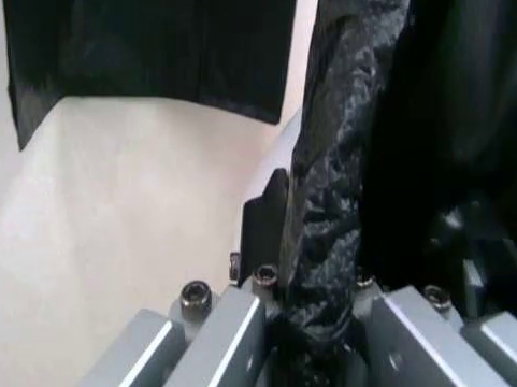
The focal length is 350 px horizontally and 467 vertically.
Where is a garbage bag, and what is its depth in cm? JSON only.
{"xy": [151, 13], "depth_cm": 32.4}
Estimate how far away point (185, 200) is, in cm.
43.1
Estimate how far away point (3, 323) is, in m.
0.39
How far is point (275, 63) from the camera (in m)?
0.33
